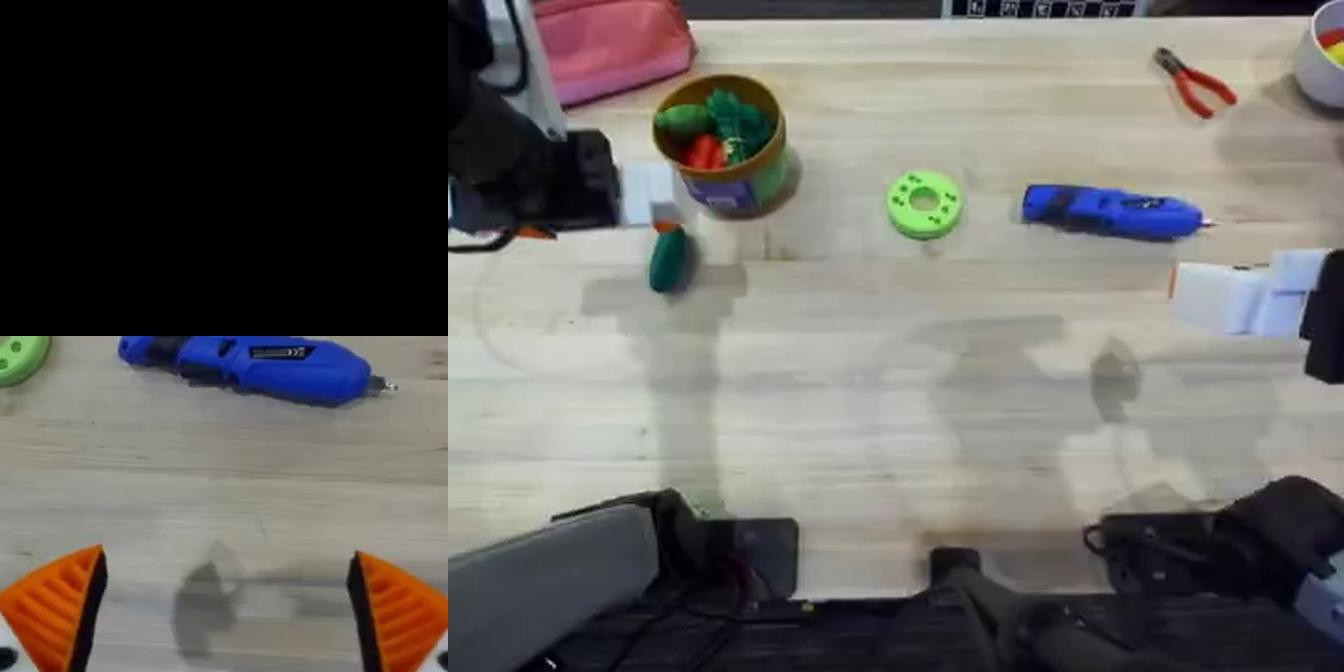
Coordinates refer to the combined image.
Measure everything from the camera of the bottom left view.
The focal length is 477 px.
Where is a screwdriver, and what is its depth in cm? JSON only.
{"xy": [244, 360], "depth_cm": 37.1}
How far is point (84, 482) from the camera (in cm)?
41.3
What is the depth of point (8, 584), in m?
0.409
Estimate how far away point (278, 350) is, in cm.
36.7
